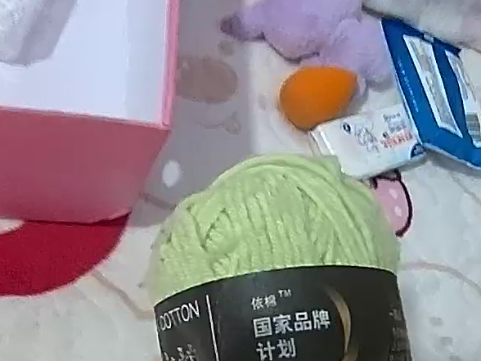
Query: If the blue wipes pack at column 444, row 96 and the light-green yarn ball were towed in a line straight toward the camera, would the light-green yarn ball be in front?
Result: Yes
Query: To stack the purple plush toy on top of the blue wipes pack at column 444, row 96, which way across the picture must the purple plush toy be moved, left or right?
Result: Right
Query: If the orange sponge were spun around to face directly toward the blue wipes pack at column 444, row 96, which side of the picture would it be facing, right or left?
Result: Right
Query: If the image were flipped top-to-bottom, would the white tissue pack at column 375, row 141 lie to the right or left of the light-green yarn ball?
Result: Right
